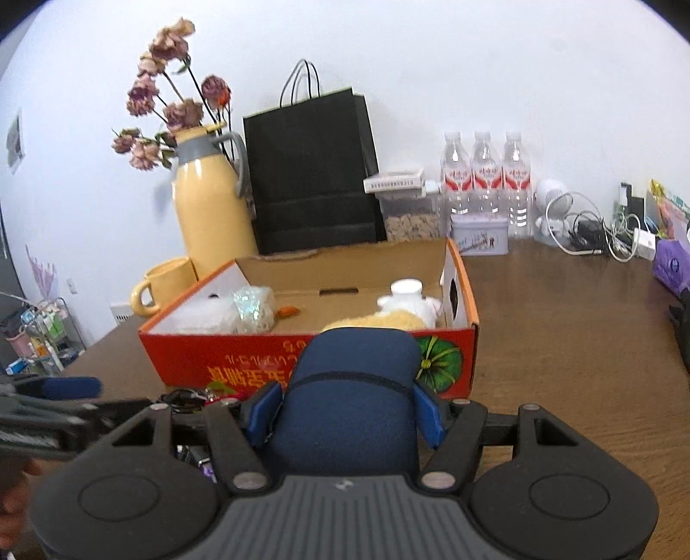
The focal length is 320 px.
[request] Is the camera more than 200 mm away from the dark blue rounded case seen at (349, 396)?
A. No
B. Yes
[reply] A.
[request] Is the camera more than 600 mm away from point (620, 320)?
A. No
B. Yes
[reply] A.
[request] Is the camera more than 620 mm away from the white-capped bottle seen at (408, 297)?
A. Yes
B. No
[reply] B.
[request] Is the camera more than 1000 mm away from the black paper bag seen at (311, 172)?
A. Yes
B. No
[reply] B.
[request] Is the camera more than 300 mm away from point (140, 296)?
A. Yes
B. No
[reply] A.
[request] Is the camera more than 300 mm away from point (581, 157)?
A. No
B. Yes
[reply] B.
